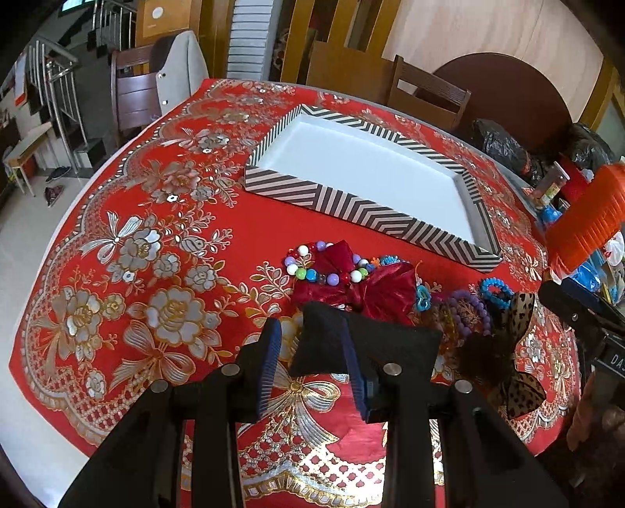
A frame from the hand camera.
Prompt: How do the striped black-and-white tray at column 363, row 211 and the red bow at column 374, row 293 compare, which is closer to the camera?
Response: The red bow.

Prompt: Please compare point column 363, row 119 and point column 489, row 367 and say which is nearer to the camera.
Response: Point column 489, row 367.

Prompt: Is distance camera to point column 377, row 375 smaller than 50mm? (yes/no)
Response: No.

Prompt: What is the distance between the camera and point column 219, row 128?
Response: 332mm.

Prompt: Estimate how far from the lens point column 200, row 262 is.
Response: 196mm.

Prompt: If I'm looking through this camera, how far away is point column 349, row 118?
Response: 357mm.

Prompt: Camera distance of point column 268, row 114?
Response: 388mm.

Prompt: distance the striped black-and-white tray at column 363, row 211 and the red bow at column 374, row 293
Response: 92mm.

